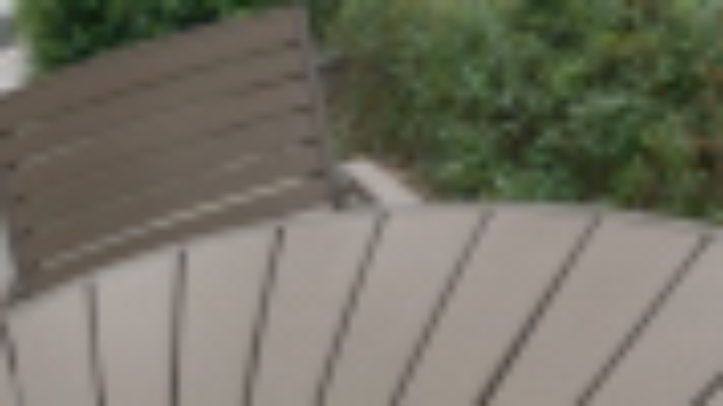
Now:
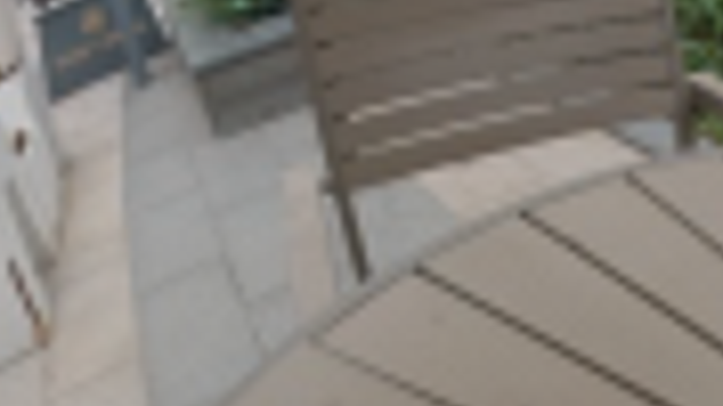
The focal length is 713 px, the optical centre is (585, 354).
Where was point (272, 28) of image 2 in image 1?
hidden
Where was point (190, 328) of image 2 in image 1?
out of view
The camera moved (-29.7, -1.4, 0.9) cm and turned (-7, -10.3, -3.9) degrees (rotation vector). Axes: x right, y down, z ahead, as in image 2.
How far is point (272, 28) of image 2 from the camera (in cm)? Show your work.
Match in image 1: hidden, so can't triangulate
Estimated depth: about 261.1 cm
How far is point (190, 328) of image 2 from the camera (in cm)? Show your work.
Match in image 1: out of view, so can't triangulate
Estimated depth: about 163.3 cm
